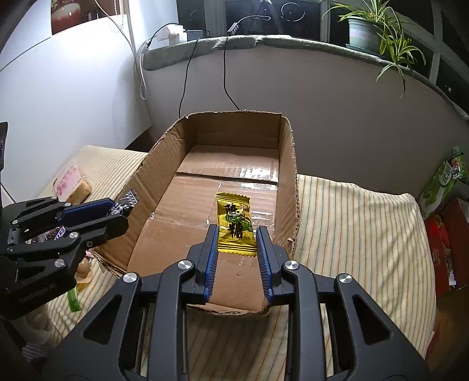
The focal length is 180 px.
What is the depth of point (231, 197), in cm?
13.3
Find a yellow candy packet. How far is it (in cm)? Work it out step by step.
Location: (235, 232)
Edge pixels: (218, 225), (251, 223)
Span in the image = sqrt((251 - 218)^2 + (225 - 223)^2) = 33 px
Physical span ≈ 2.3 cm
Distance = focal length * physical span / span in the image = 180 * 2.3 / 33 = 12.5 cm
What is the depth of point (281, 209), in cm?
17.9
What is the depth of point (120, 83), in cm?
47.4
